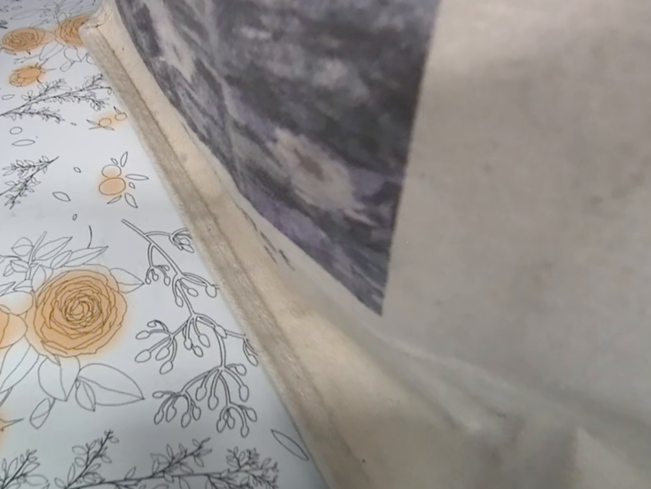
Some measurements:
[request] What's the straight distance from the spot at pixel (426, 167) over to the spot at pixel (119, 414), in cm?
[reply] 13.1 cm
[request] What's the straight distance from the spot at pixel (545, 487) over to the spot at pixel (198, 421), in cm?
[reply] 9.6 cm
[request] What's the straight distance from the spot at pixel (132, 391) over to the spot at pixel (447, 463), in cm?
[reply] 10.1 cm
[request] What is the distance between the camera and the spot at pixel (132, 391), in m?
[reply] 0.173 m
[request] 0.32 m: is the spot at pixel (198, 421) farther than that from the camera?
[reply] no
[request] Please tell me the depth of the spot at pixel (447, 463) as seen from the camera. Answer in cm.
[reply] 17.5 cm
